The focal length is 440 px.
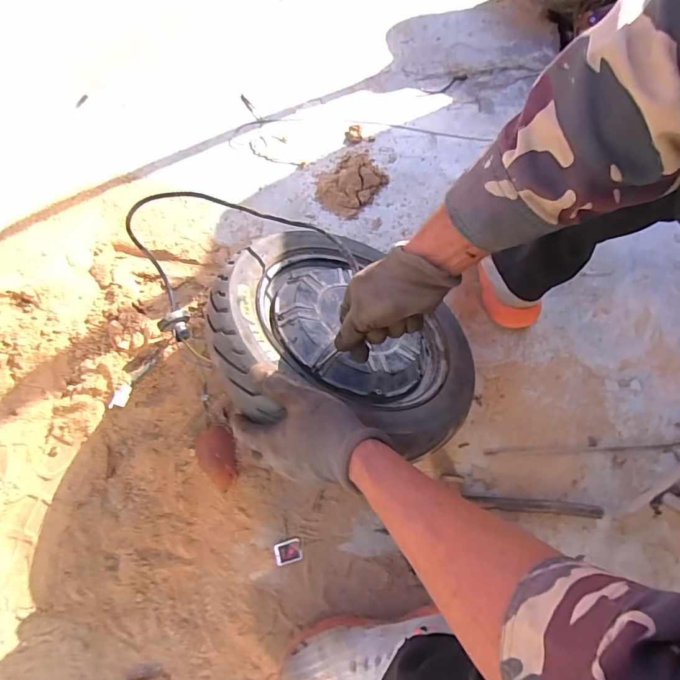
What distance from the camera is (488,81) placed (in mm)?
1009

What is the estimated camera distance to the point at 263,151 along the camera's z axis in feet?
2.941

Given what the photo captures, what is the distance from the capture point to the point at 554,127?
293 mm

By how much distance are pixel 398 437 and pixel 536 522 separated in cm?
29.8

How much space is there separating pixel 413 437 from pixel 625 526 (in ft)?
1.198

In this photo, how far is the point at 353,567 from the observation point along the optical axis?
59.7 centimetres

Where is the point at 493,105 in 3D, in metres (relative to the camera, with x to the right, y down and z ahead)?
(0.337, -0.516, 0.964)

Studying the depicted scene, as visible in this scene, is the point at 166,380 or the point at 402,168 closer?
the point at 166,380

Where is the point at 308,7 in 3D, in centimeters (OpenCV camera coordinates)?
(-9.2, -97.2, 128.0)

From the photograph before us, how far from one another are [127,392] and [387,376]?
399 millimetres

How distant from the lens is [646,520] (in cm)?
60.2

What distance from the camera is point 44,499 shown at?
0.621m

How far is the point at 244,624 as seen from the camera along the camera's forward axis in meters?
0.577

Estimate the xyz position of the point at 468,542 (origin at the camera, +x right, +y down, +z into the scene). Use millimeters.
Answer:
(84, 133, 287)

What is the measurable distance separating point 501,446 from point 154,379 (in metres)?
0.542

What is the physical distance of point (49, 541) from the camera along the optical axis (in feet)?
1.964

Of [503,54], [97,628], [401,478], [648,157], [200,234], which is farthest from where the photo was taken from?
[503,54]

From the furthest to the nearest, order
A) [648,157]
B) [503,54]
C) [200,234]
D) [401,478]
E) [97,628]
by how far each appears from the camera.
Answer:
1. [503,54]
2. [200,234]
3. [97,628]
4. [401,478]
5. [648,157]

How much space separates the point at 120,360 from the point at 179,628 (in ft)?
1.266

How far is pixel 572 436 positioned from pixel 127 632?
675mm

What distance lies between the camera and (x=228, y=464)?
63.5 centimetres

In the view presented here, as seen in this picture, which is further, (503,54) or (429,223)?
(503,54)
